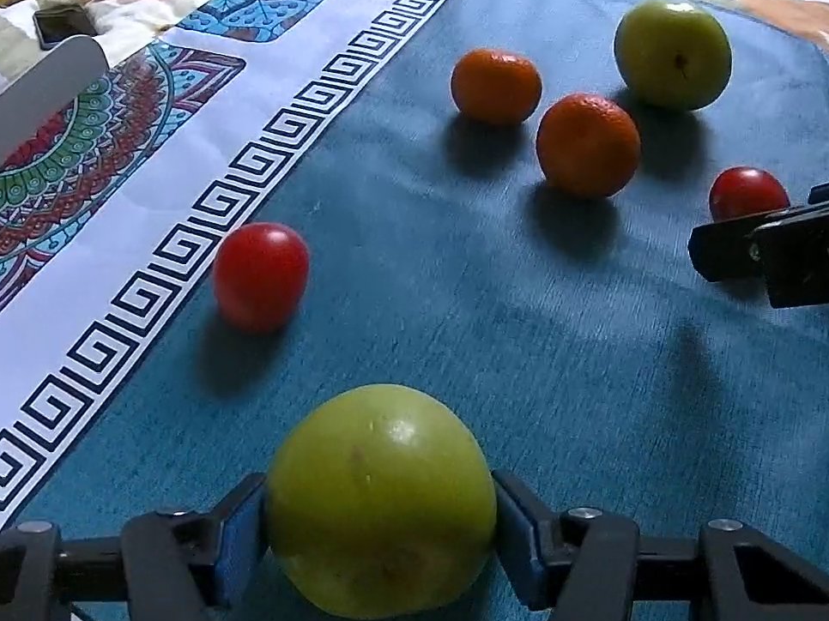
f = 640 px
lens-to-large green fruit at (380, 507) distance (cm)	11.7
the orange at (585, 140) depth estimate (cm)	21.0
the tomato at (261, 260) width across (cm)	2.9
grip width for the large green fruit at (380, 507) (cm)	4.7
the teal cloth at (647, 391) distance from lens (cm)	18.5
